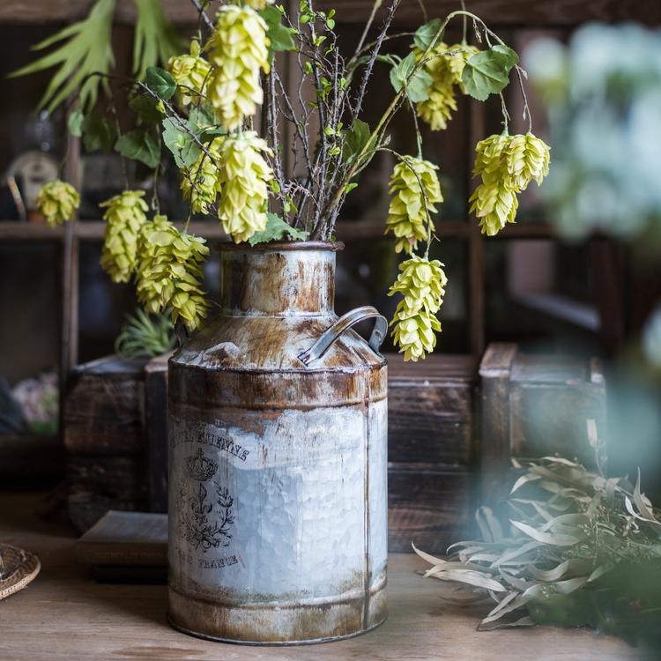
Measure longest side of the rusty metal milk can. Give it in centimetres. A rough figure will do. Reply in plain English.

Looks like 34 centimeters.

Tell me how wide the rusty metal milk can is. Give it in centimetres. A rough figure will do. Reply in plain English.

Around 18 centimeters, I'd say.

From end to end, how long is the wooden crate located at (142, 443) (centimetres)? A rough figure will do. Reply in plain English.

Looks like 44 centimeters.

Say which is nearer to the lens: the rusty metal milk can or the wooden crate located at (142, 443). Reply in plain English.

The rusty metal milk can is nearer the lens.

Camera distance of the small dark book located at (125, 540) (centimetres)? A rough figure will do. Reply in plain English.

I'd say 143 centimeters.

